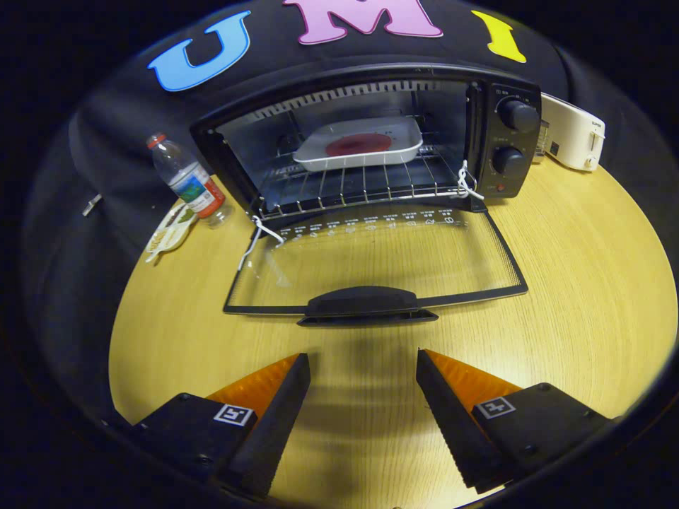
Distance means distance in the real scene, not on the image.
**How far off is pixel (270, 319) from pixel (514, 149)?**
320 millimeters

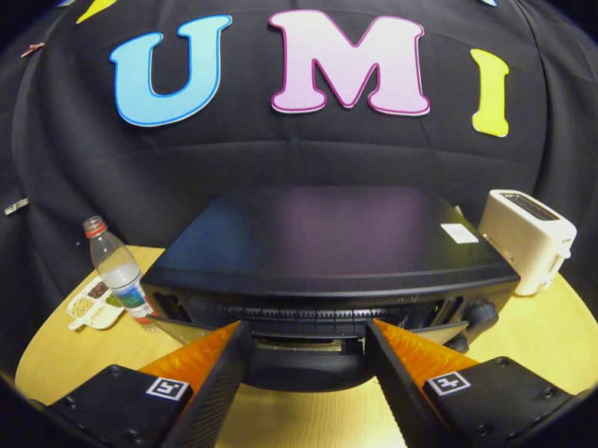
**How far off is pixel (343, 71) from the black toaster oven near (317, 243)?**
446 millimeters

